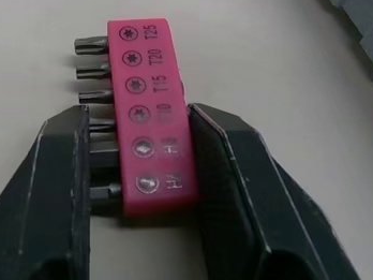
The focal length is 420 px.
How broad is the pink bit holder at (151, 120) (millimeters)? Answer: roughly 16 millimeters
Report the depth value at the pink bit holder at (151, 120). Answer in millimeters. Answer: roughly 91 millimeters
